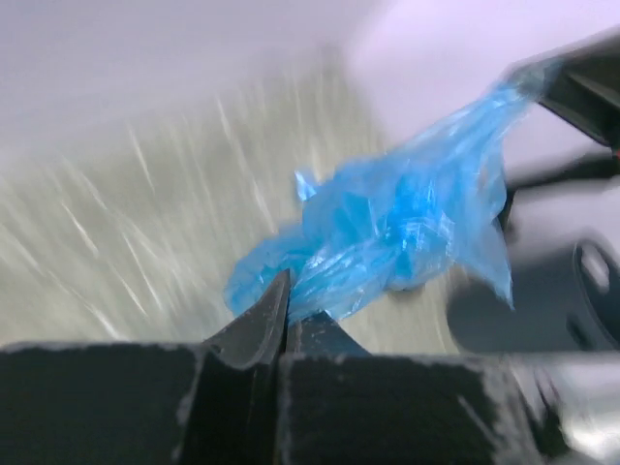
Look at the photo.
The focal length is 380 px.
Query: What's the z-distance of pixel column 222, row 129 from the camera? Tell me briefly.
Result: Roughly 56.7 centimeters from the viewpoint.
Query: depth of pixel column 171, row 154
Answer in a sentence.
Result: The camera is 51.0 centimeters from pixel column 171, row 154.
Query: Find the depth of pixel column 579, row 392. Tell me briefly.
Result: Around 52.5 centimeters.
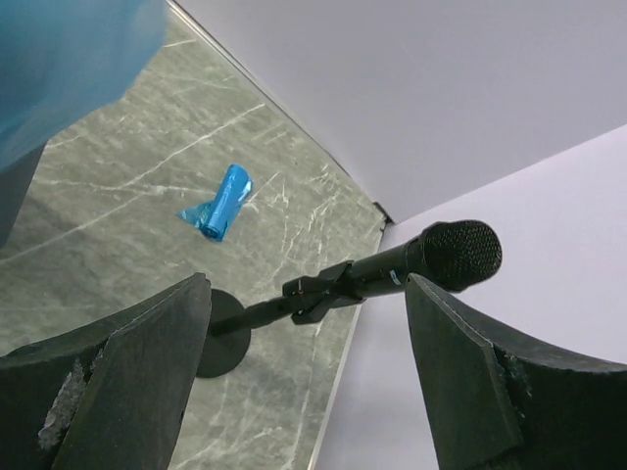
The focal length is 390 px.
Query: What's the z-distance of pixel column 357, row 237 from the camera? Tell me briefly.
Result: Roughly 72.2 centimeters from the viewpoint.
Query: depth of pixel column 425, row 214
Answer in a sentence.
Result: The camera is 76.4 centimeters from pixel column 425, row 214.
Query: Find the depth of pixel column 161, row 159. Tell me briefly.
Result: Around 51.9 centimeters.
